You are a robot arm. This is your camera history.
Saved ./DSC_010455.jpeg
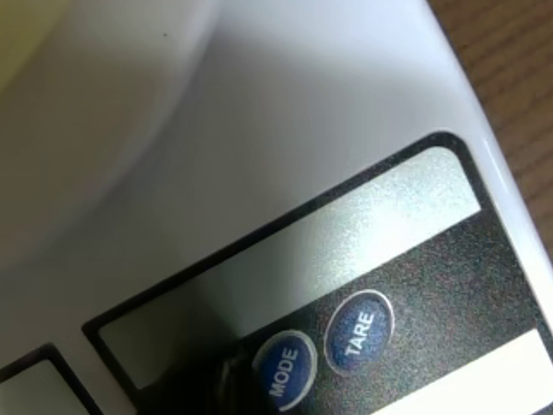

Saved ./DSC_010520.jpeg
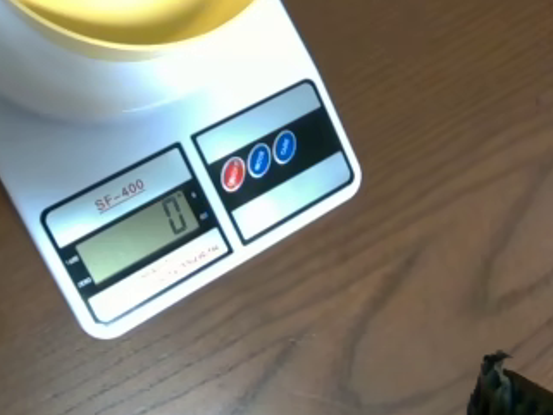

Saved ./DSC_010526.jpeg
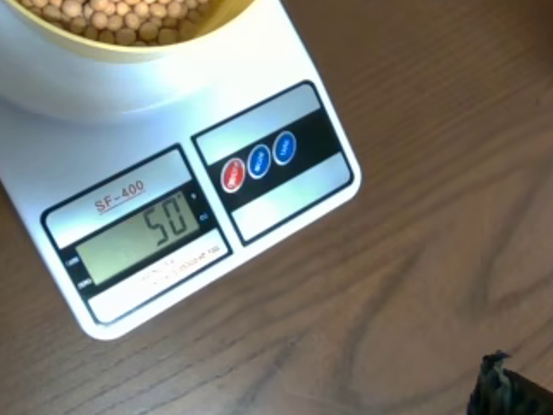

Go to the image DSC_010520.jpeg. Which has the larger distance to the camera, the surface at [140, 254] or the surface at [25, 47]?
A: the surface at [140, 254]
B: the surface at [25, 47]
A
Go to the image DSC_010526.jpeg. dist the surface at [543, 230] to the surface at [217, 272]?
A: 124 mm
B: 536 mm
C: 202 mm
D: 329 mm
C
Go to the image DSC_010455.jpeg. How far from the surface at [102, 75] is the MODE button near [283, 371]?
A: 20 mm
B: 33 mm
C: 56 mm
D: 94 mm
C
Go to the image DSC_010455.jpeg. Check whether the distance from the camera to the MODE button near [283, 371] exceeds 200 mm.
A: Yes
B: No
B
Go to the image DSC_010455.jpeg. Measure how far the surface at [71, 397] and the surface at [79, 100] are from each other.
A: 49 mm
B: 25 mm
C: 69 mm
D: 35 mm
A
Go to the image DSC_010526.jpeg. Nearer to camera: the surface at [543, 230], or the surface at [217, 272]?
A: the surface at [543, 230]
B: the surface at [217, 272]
B
